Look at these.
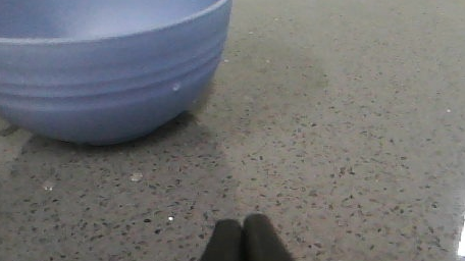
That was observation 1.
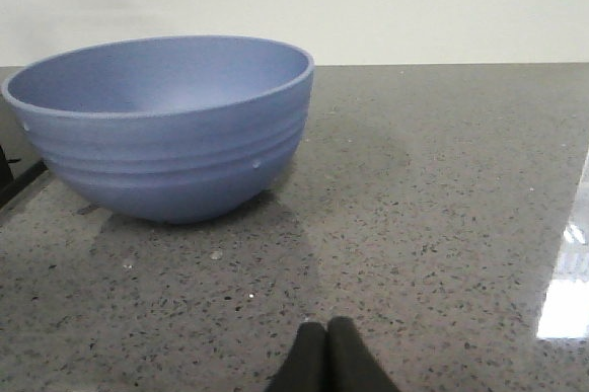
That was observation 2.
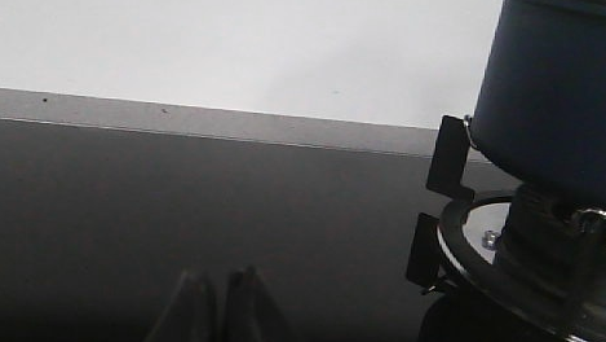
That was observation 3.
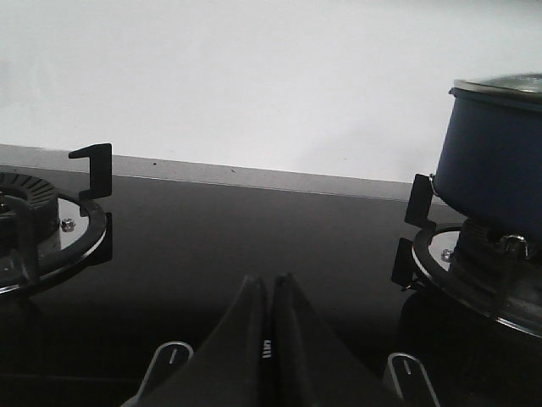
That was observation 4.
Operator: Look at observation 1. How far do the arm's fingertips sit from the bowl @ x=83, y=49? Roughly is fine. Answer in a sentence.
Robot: The bowl @ x=83, y=49 sits 12cm from the gripper's fingertips.
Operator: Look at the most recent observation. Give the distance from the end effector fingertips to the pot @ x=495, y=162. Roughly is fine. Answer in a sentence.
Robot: The distance from the fingertips to the pot @ x=495, y=162 is 22cm.
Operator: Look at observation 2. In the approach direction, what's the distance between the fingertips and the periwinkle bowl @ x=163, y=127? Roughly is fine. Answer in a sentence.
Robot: For the fingertips to be even with the periwinkle bowl @ x=163, y=127, the arm must advance 10cm.
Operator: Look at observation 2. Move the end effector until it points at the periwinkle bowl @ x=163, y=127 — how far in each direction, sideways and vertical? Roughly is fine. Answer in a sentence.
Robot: Lining the jaws up with the periwinkle bowl @ x=163, y=127 requires a translation of 6cm left and 4cm up.
